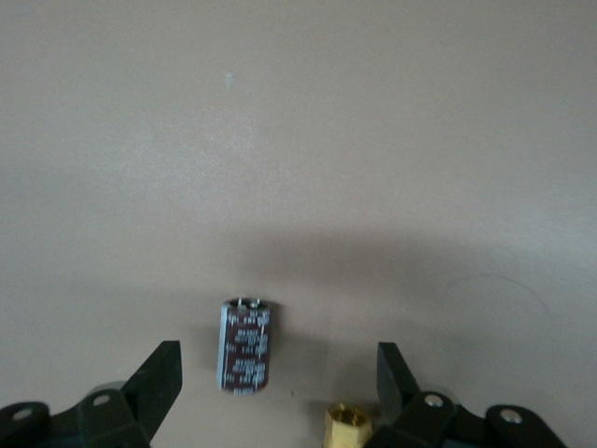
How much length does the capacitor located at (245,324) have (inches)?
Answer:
2.1 in.
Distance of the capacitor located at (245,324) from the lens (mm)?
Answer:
195 mm.
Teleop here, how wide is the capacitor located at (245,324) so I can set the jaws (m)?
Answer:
0.027 m.
